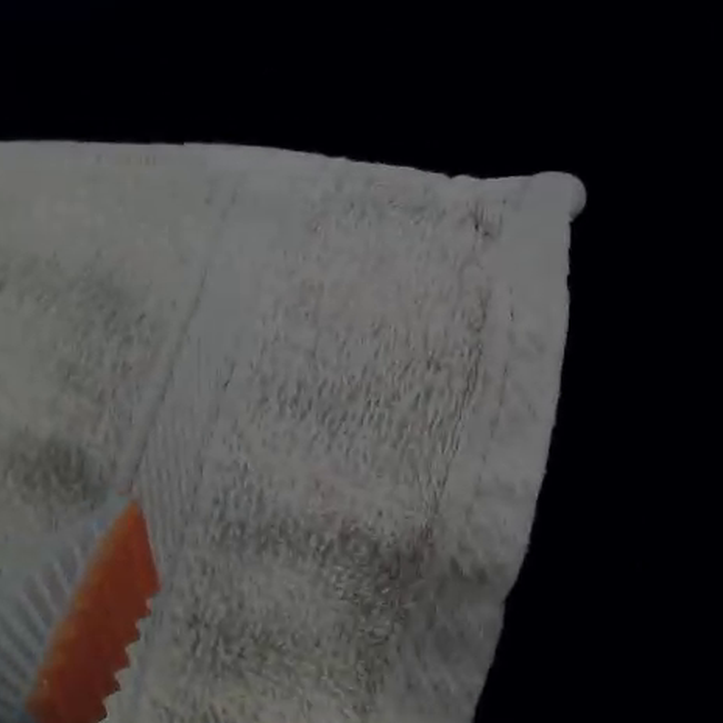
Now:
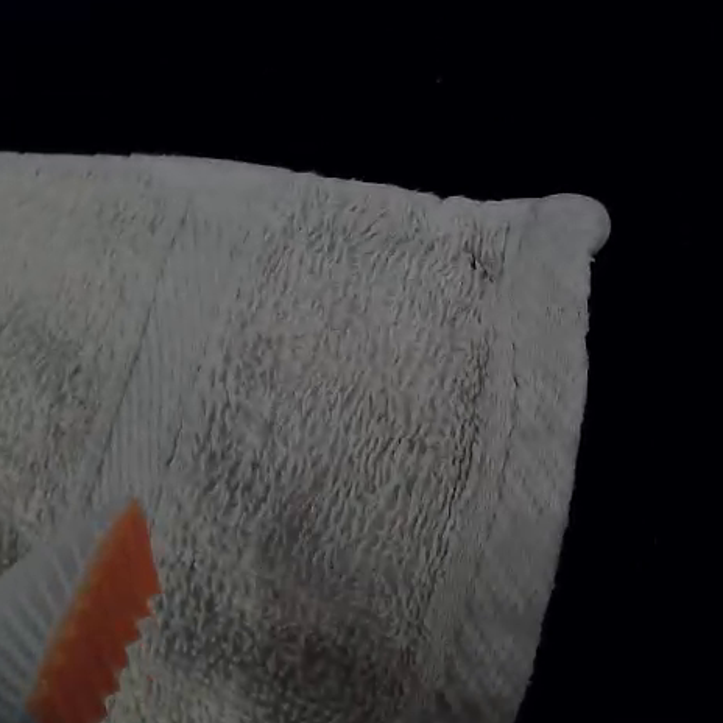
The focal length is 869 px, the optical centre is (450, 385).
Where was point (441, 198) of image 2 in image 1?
[450, 177]
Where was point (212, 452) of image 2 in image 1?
[264, 375]
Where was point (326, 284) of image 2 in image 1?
[358, 243]
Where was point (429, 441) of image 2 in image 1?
[443, 361]
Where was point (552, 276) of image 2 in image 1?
[539, 234]
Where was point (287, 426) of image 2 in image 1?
[327, 353]
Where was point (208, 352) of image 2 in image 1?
[259, 298]
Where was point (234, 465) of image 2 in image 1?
[283, 383]
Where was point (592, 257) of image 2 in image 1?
[572, 219]
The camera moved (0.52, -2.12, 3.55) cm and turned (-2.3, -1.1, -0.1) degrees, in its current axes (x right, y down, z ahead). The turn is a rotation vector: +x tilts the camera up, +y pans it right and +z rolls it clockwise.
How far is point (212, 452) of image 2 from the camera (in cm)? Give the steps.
Same point in image 1: (264, 375)
Lens distortion: too large to triangulate
Depth ≈ 14.6 cm
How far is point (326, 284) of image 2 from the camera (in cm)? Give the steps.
Same point in image 1: (358, 243)
Lens distortion: small
Corrected for the turn = (358, 243) rotated by (2.3, 1.1, 0.1) degrees = (375, 207)
Shift in y = 207 − 284 = -77 px
Pixels from centre = 207 − 385 = -178 px
Depth = (focal length × move down − pixels from centre × move ahead) ÷ shift = (869 × (-2.12) − (-178) × 3.55) ÷ (-77) = (-1842.28 − (-631.9)) ÷ (-77) = -1210.38 ÷ (-77) = 15.7 cm
